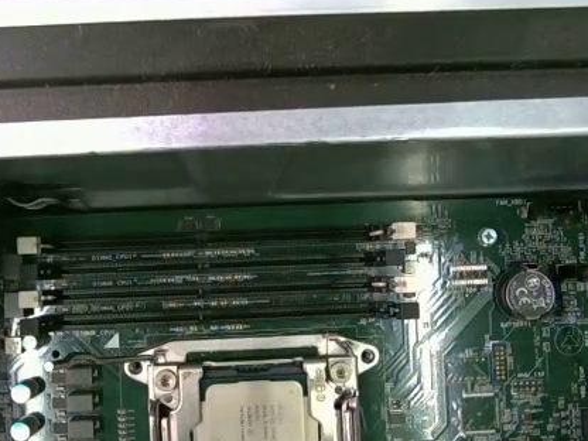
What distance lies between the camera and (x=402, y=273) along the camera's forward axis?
22.3cm

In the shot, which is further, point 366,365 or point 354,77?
point 366,365

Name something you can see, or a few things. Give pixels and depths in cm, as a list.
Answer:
- green board [465, 395]: 23.2 cm
- cpu cover [347, 430]: 22.0 cm

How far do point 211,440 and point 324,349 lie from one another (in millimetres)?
57

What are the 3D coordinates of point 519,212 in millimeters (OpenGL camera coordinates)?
(93, 3, -241)

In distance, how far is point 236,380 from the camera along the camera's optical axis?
0.215 m

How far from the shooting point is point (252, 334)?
0.222 meters

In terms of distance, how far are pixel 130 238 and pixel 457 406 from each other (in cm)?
15.0

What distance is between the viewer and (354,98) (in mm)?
82

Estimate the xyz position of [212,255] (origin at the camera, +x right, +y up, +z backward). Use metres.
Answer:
(-0.033, -0.014, -0.224)

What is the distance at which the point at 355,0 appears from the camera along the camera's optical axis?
0.872 ft

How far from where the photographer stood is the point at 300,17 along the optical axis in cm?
8.2

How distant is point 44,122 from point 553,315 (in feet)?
0.729

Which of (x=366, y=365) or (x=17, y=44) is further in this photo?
(x=366, y=365)

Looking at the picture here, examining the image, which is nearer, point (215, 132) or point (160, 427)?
point (215, 132)

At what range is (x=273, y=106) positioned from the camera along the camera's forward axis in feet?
0.266

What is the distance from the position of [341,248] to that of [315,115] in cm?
15.1

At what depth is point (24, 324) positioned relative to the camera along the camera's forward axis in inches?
8.22
